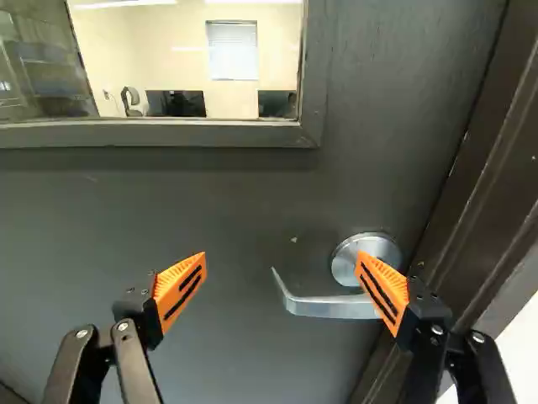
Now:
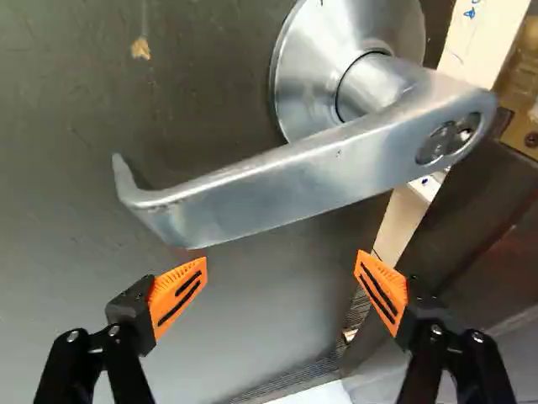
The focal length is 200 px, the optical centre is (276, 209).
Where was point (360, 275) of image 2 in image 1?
on the gripper
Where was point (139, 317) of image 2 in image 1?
on the gripper
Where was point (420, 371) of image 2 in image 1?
on the gripper
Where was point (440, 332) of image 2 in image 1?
on the gripper
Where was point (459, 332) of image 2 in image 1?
on the gripper
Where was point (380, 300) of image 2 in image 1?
on the gripper
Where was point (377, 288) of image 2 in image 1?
on the gripper
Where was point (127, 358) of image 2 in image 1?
on the gripper
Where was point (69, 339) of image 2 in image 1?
on the gripper
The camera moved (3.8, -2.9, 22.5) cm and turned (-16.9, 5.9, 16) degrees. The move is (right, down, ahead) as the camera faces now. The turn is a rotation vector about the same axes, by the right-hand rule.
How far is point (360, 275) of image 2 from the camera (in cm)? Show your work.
Same point in image 1: it moves with the camera, so can't triangulate
Estimated depth ≈ 17.5 cm
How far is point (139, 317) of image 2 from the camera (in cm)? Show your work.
Same point in image 1: it moves with the camera, so can't triangulate
Estimated depth ≈ 10.5 cm
